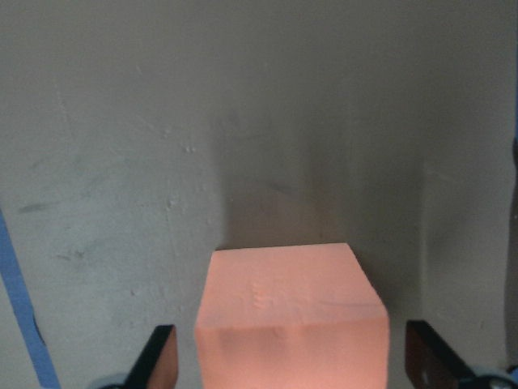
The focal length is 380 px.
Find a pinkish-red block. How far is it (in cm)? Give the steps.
Position in the image: (292, 318)
Opposite edges: (197, 316), (387, 316)
Apparent size = 387 - 197 = 190 px
Physical size ≈ 5.9 cm
Distance = focal length × physical size / apparent size = 380 × 5.9 / 190 = 11.8 cm
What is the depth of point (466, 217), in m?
0.17
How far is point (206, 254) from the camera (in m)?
0.17
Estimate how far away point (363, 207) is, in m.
0.17
